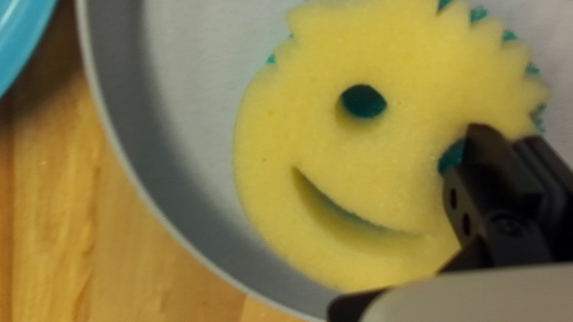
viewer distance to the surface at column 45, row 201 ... 0.212 m
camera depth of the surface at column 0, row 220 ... 0.215 m
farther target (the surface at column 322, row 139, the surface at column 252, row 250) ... the surface at column 252, row 250
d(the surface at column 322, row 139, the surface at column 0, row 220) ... 0.149 m
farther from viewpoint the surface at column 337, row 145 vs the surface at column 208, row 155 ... the surface at column 208, row 155
